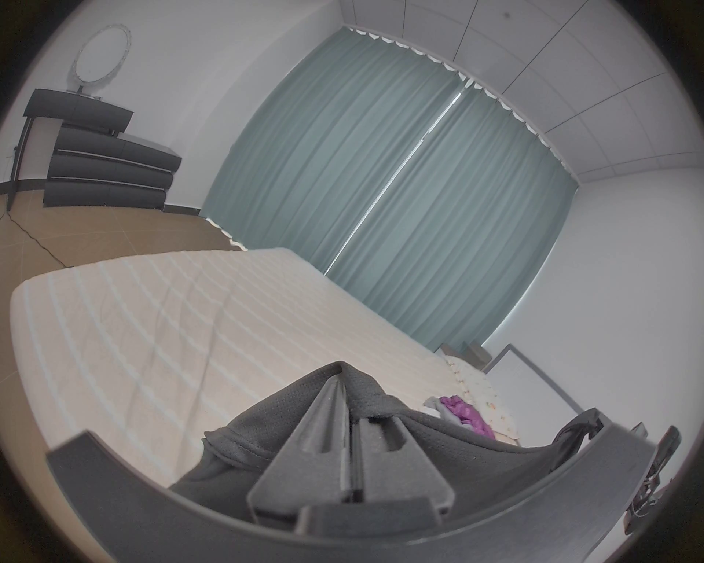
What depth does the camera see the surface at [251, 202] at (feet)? Depth: 5.4 feet.
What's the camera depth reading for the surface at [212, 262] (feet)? The depth is 2.0 feet.
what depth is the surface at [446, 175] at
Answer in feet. Looks like 4.6 feet.
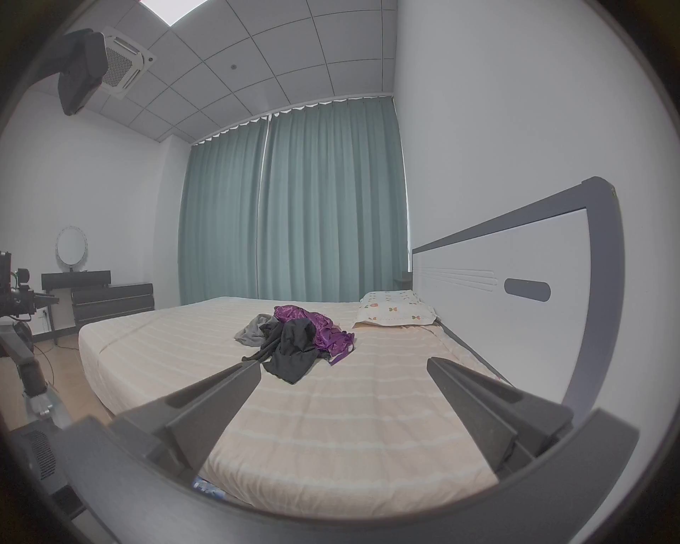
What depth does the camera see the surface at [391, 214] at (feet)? Depth: 6.0 feet.
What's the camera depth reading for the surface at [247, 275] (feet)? The depth is 6.8 feet.
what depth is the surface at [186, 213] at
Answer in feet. Looks like 7.5 feet.
